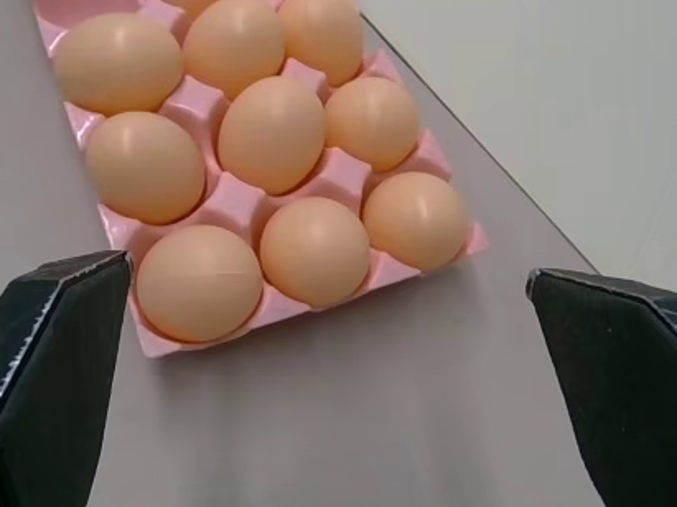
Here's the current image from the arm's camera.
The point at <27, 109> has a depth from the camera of 0.263 m.
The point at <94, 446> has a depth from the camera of 0.083 m.
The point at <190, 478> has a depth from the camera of 0.205 m.
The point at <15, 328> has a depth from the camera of 0.065 m.
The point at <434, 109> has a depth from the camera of 0.321 m.
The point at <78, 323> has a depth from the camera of 0.074 m.
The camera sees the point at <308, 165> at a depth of 0.240 m.
